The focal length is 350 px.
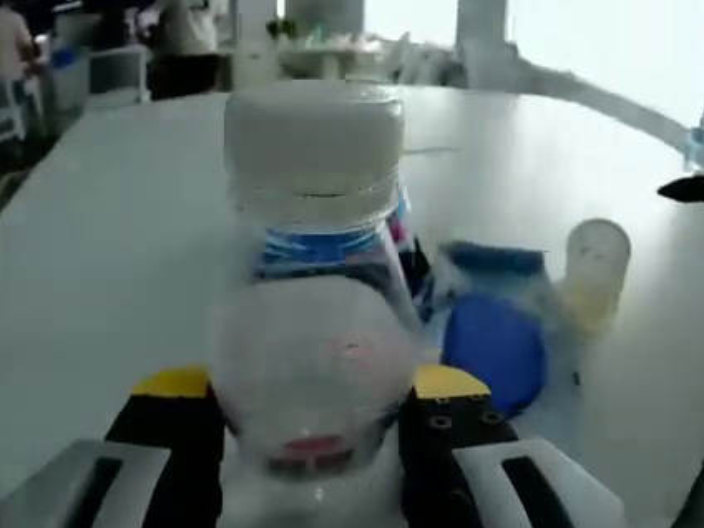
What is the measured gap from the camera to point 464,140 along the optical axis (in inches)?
24.98

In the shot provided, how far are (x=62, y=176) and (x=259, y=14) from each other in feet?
17.943

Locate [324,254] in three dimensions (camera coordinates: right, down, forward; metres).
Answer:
(-0.006, -0.002, 0.072)

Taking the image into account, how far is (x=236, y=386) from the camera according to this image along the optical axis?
7.5 centimetres

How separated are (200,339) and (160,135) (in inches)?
19.92

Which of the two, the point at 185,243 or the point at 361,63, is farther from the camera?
the point at 361,63

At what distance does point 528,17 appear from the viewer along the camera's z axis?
6.463ft

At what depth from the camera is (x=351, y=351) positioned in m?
0.074

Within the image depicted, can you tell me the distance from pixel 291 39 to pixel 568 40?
2.633 meters

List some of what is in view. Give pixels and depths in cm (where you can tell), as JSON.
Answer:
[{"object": "cup", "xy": [591, 269], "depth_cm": 23.4}, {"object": "blue pack", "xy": [492, 346], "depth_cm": 22.3}, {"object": "clear plastic bottle", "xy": [311, 309]}]

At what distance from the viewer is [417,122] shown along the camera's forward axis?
0.721m

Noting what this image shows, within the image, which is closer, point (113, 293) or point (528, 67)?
point (113, 293)

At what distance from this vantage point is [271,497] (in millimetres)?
144

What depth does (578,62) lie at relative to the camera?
1778 mm

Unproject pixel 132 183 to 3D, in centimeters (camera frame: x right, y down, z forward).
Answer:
(-28.7, -10.0, 38.9)

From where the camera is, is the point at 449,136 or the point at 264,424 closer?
the point at 264,424

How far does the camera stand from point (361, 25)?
3915mm

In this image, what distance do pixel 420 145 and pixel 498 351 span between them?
44.9cm
